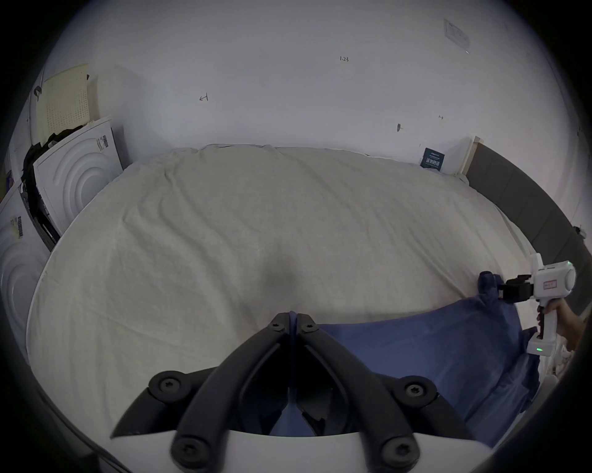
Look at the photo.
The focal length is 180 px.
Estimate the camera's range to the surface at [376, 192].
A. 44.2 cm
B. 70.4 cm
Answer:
A
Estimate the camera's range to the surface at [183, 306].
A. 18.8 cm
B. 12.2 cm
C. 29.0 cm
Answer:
A
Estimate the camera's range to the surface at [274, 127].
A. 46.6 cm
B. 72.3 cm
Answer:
B
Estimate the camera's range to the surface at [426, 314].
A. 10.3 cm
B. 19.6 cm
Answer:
B
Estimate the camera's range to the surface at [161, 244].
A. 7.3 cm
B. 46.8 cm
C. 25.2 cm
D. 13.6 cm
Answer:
C
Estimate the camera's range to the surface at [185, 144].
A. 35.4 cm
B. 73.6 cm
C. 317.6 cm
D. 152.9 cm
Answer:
B
